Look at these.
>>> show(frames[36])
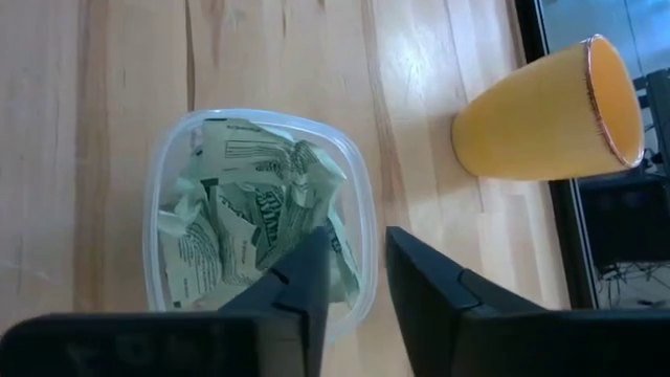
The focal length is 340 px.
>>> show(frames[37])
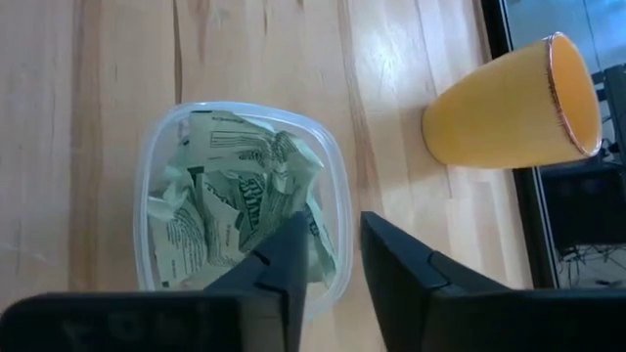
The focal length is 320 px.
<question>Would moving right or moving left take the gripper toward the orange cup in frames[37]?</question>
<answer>right</answer>
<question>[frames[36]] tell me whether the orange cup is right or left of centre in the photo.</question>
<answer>right</answer>
